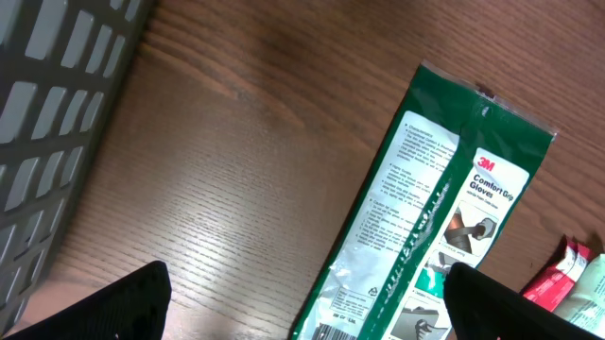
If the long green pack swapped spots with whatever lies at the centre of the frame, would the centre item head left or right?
Right.

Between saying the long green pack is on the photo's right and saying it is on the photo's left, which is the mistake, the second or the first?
The second.

